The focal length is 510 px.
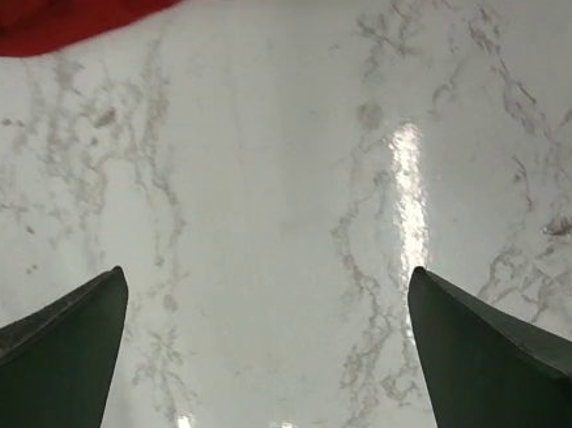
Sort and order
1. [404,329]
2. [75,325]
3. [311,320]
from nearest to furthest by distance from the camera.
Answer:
[75,325] → [404,329] → [311,320]

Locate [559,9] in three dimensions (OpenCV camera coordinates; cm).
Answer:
(10.5, -7.8, 19.6)

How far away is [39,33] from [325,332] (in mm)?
283

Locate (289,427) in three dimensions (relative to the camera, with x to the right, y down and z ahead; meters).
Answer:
(0.002, 0.134, 0.318)

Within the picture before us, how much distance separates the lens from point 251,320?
1.035 ft

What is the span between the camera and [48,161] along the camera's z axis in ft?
1.289

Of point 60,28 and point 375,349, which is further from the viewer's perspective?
point 60,28

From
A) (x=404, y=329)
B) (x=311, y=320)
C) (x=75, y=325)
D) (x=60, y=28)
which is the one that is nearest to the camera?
(x=75, y=325)

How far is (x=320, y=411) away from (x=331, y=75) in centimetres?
19.2

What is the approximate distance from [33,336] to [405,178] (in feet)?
0.612

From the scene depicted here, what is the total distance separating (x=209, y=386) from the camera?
349mm

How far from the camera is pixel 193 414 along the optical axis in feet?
1.199

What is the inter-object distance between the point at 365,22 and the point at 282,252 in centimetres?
12.9

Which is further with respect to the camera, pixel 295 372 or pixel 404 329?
pixel 295 372

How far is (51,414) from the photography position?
9.8 cm

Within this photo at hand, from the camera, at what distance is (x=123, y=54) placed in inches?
12.79

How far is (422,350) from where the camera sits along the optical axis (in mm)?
140

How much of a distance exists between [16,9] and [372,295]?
12.32 inches

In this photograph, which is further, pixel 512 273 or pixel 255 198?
pixel 255 198

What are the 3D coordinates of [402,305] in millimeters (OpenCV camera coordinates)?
(59, 46, 258)

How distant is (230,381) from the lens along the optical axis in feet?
1.107

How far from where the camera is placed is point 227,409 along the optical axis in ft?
1.130

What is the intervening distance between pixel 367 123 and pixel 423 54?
0.040 metres
